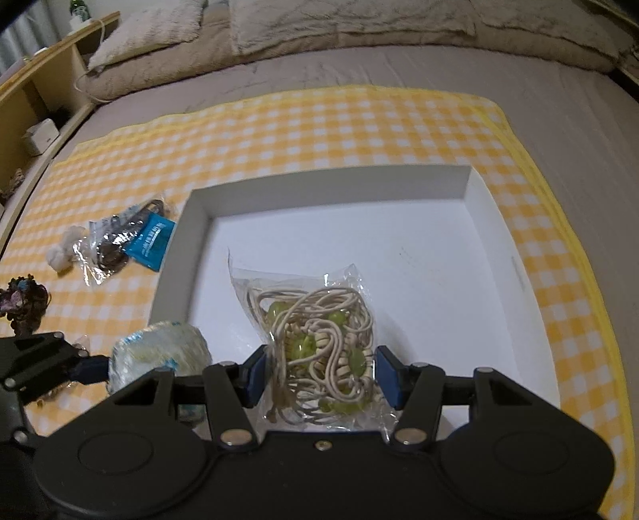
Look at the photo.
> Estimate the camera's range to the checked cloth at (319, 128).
Roughly 414 millimetres.
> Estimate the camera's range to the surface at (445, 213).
Roughly 307 millimetres.
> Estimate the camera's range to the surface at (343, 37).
Roughly 604 millimetres.
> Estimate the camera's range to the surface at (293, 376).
Roughly 133 millimetres.
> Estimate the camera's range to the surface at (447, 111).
Roughly 419 millimetres.
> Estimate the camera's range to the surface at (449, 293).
Roughly 260 millimetres.
